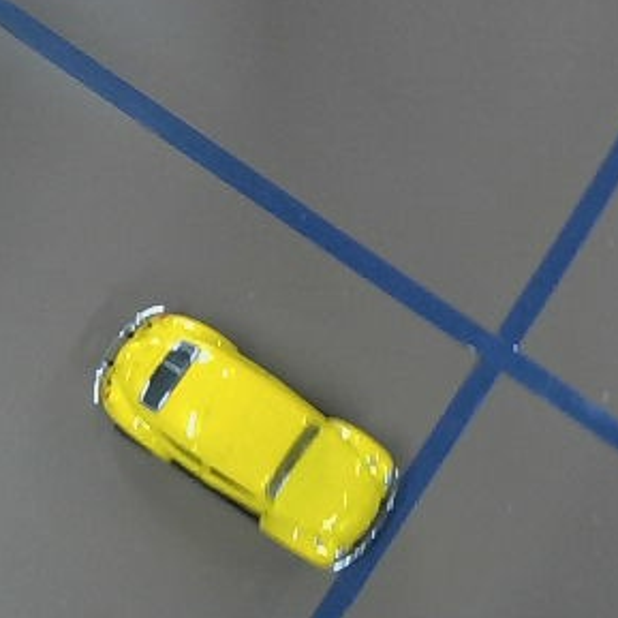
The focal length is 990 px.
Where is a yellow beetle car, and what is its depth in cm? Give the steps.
Location: (176, 383)
Opposite edges: (211, 487), (282, 382)
Size in pixels = √((282 - 211)² + (487 - 382)²) = 127 px
Real size ≈ 4.3 cm
Depth = focal length · real size / size in pixels = 990 · 4.3 / 127 = 33.5 cm
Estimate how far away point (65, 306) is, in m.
0.360
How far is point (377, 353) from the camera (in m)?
0.372
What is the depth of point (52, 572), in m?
0.353
